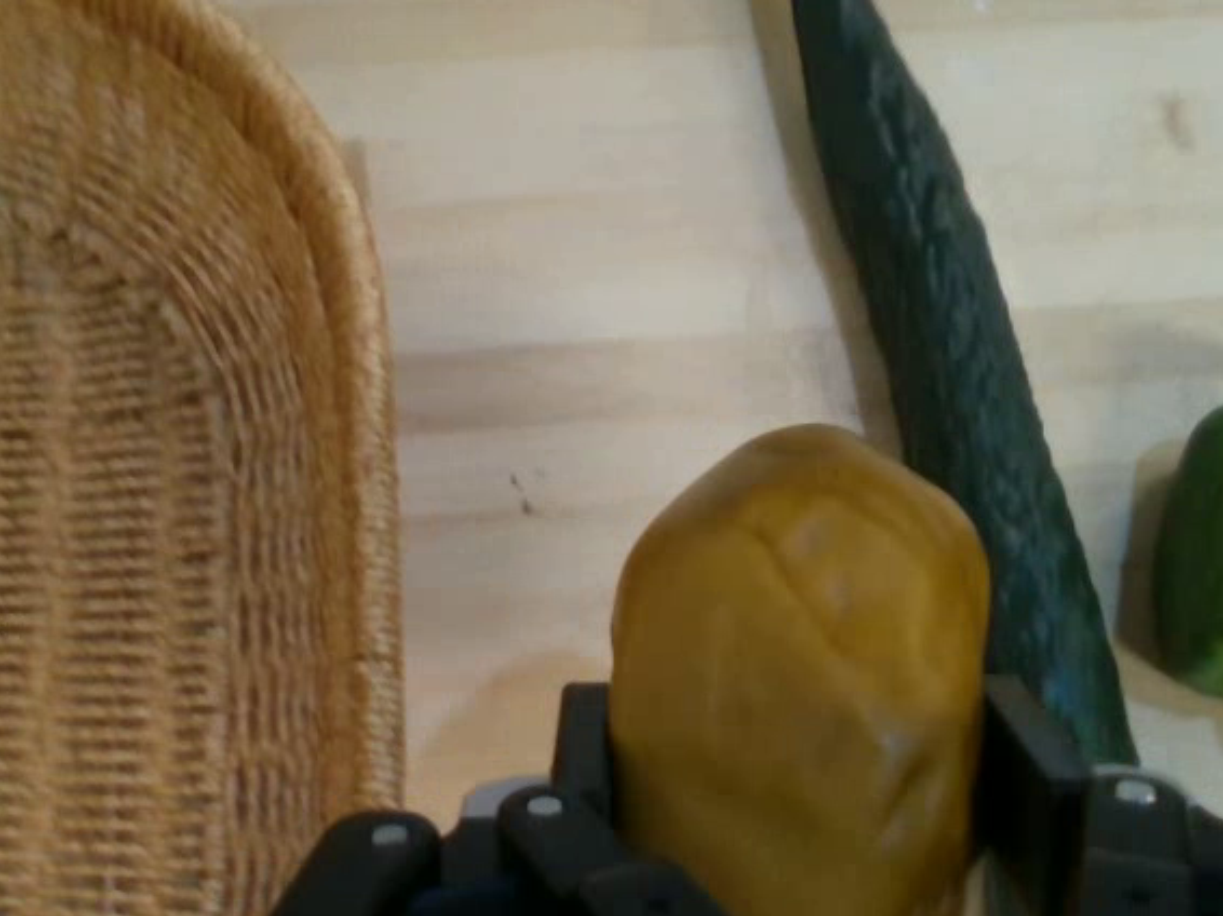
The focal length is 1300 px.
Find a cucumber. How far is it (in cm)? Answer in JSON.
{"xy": [945, 368], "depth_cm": 34.7}
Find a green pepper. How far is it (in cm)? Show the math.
Location: (1204, 554)
Edges: (1192, 430), (1192, 690)
Apparent size = 690 - 430 = 260 px
Real size: about 6.9 cm
Distance from the camera = focal length * real size / apparent size = 1300 * 6.9 / 260 = 34.5 cm
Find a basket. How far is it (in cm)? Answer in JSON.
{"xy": [113, 541], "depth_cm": 33.3}
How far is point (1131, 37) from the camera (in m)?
0.41
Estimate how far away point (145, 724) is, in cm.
31.9
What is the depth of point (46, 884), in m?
0.31
